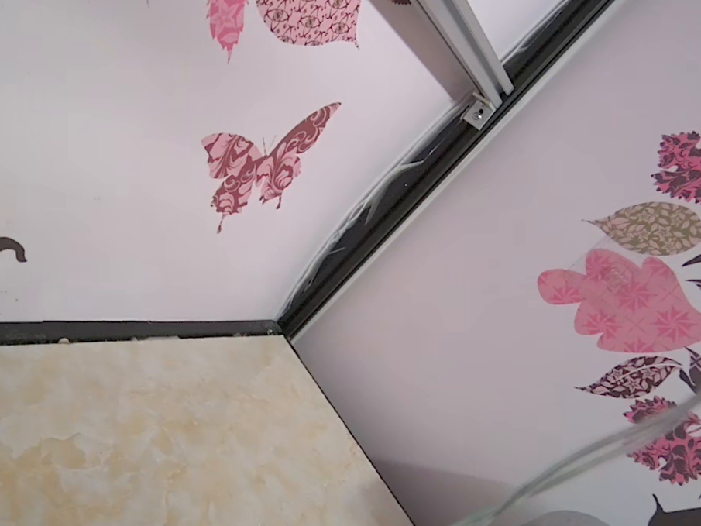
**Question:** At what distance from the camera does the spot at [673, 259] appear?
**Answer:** 69.4 centimeters

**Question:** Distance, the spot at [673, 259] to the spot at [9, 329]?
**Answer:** 71.6 centimeters

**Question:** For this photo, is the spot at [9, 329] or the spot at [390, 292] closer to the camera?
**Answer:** The spot at [9, 329]

